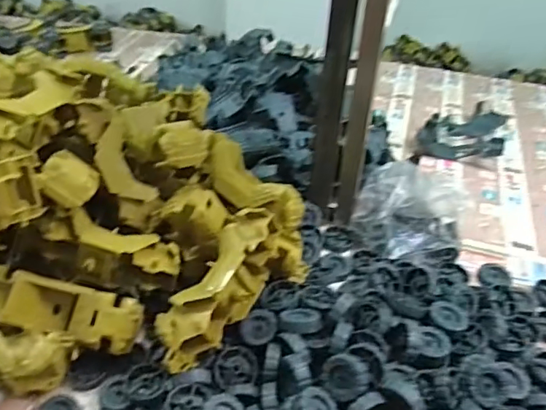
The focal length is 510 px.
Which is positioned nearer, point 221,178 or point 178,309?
point 178,309

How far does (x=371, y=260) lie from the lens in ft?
2.066

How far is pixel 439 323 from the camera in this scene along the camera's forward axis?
52.1 cm

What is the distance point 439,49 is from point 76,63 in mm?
1615

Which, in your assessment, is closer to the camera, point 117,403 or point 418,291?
point 117,403

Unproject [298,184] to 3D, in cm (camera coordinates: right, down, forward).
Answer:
(3.5, -2.9, 70.5)

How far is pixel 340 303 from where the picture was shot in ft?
1.635

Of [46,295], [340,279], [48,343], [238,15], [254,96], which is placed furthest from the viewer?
[238,15]

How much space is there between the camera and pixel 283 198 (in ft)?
1.912

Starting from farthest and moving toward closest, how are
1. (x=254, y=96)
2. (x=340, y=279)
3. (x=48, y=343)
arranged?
(x=254, y=96) > (x=340, y=279) > (x=48, y=343)

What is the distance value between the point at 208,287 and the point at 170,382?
0.097 meters

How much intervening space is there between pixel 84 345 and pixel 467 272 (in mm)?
450

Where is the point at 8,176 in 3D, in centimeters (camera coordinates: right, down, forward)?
(-21.4, -2.3, 39.9)

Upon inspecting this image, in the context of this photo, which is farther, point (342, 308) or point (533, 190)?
point (533, 190)

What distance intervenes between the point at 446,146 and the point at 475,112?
0.386 ft

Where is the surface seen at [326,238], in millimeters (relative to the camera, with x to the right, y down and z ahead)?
(69, 43, 659)

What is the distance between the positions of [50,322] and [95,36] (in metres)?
0.826

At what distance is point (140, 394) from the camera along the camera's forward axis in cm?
47.1

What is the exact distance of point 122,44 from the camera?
1215 mm

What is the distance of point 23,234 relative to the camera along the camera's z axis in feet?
1.773

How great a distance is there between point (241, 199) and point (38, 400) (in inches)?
11.67

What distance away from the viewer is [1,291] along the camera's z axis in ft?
1.625

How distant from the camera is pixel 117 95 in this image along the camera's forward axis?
655 millimetres
